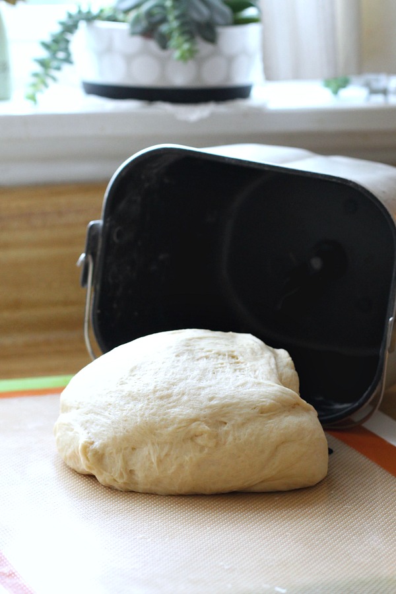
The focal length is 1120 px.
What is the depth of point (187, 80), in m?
0.97
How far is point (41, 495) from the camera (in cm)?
73.7
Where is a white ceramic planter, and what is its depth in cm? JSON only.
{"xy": [160, 70], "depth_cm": 96.3}
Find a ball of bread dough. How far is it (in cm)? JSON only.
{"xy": [191, 416], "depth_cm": 73.0}
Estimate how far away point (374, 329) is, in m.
0.86
